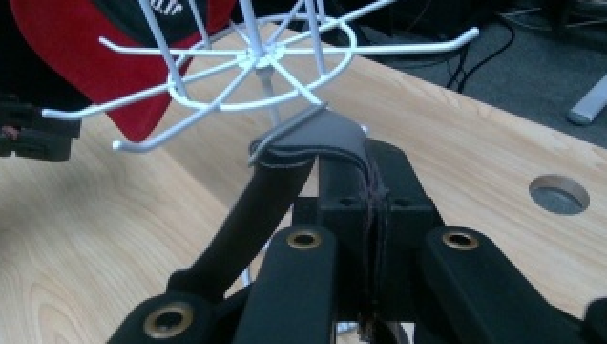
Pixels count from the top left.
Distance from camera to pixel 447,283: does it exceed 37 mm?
Yes.
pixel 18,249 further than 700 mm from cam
No.
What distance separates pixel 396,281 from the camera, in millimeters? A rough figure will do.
83 mm.
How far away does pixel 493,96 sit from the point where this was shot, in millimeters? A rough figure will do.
1439 mm.
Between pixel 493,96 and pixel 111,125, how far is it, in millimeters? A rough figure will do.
1298 mm.
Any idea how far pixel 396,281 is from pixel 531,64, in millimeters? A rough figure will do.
1746 mm.
